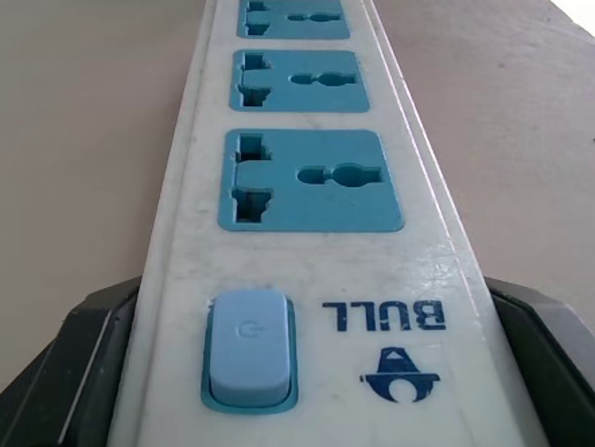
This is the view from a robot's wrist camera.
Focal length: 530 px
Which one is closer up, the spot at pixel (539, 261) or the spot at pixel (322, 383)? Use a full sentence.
Between the spot at pixel (322, 383) and the spot at pixel (539, 261), the nearer to the camera turns out to be the spot at pixel (322, 383).
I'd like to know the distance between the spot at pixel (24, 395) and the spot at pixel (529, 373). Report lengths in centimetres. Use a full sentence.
The distance of the spot at pixel (24, 395) from the spot at pixel (529, 373) is about 6.7cm.
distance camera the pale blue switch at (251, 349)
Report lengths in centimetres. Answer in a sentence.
The camera's distance to the pale blue switch at (251, 349) comes out to 7.0cm.
